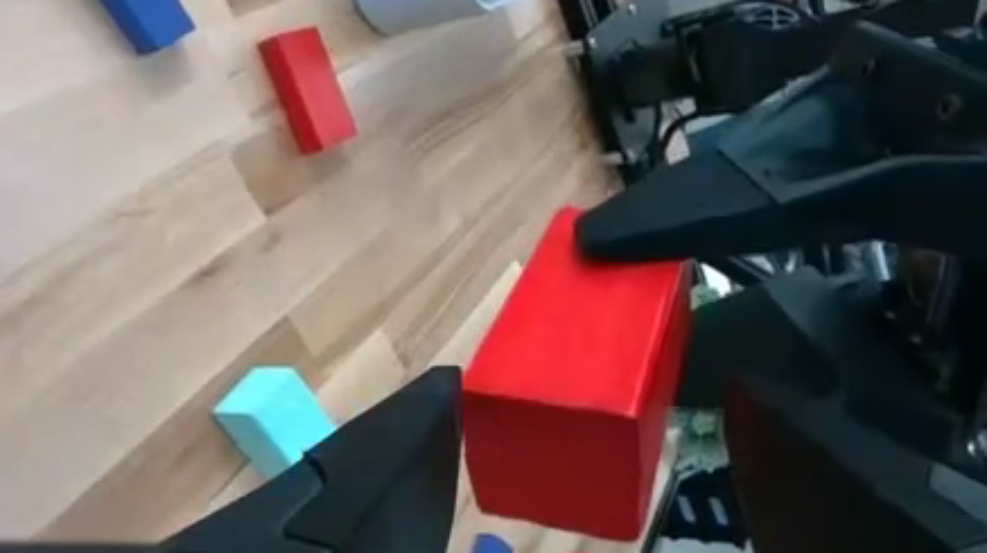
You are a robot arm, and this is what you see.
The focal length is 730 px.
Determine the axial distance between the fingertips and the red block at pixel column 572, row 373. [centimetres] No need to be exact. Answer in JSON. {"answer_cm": 1}
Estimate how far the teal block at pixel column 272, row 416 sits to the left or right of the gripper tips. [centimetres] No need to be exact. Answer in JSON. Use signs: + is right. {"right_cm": -13}
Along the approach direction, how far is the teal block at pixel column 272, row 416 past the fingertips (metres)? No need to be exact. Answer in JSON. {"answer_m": 0.19}
